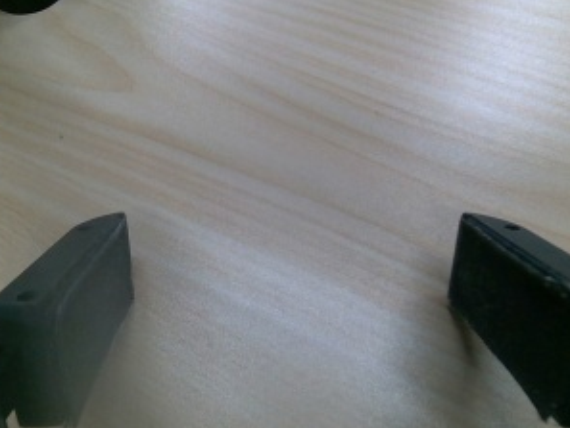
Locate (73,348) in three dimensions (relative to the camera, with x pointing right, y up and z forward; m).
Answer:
(-0.033, -0.021, 0.062)

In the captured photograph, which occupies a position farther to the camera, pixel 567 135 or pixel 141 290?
pixel 567 135

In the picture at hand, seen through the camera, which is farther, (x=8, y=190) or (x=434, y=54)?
(x=434, y=54)

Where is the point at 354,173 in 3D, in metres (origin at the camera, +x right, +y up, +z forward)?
(0.020, 0.012, 0.123)

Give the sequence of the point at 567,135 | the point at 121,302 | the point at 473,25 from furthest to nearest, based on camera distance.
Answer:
the point at 473,25 > the point at 567,135 > the point at 121,302

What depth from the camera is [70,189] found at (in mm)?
115

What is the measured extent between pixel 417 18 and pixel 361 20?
0.02 meters

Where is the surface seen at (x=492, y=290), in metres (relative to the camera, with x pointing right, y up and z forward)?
(0.039, -0.015, 0.082)

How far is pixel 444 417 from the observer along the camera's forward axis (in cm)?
9.4

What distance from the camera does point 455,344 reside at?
0.10 metres

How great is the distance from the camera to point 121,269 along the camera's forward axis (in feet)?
0.28

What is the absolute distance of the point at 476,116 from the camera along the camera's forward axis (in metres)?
0.14

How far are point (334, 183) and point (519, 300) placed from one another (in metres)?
0.06

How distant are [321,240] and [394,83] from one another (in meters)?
0.06

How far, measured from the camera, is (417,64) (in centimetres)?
14.6

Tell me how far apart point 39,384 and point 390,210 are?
0.09 metres

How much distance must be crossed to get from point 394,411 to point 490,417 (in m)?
0.02

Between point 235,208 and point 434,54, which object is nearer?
point 235,208

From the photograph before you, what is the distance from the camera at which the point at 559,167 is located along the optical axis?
0.13 meters

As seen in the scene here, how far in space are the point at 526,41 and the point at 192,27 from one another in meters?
0.12

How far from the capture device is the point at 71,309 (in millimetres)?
62

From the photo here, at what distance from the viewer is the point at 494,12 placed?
161 millimetres

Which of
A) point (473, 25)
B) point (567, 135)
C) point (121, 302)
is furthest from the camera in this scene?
point (473, 25)
